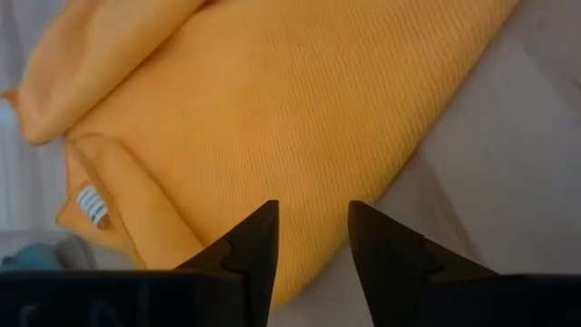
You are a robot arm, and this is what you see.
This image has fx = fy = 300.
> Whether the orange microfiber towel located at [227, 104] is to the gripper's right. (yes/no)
no
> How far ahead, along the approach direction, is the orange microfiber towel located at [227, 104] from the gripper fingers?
57 millimeters
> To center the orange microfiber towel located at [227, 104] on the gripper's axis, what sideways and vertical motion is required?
left 44 millimeters; up 34 millimeters
